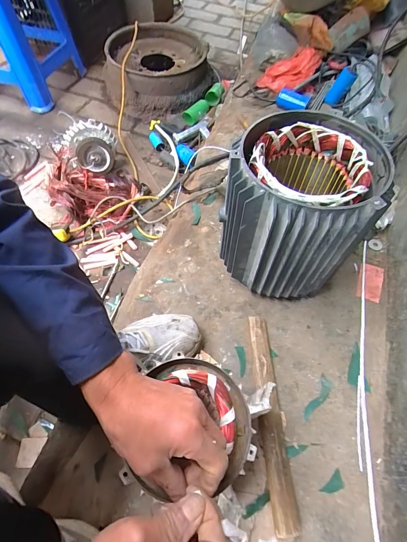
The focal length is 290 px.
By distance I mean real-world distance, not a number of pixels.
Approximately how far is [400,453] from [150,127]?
4.083 ft

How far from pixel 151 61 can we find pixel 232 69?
39.3cm

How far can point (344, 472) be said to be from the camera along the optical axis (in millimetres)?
459

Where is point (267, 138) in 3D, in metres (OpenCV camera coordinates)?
(0.105, -0.217, 0.475)

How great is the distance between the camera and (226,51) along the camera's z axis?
4.844 feet

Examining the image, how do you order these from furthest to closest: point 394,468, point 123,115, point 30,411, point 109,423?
point 123,115, point 30,411, point 394,468, point 109,423

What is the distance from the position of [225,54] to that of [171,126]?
617 mm

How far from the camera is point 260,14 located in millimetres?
1595

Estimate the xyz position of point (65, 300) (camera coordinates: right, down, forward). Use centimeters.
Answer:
(-12.9, 2.7, 27.1)

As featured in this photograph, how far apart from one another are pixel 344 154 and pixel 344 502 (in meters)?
0.546

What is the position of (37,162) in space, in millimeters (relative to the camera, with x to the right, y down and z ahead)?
(-615, -404, 1077)

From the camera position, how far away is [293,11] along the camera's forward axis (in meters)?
1.023

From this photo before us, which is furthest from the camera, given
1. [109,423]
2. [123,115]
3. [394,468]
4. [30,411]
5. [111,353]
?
[123,115]

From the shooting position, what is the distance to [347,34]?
3.062ft

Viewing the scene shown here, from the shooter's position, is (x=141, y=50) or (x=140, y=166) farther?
(x=141, y=50)

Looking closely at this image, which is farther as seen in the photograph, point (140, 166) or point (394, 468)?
point (140, 166)

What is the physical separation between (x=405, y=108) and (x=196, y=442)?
98.1 centimetres

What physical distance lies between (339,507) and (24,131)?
146.1 cm

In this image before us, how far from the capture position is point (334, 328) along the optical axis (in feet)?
1.914

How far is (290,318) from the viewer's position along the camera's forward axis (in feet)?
1.926

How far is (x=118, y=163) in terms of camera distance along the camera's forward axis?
1.043 metres

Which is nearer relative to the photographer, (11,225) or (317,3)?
(11,225)

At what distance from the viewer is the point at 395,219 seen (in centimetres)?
68.6
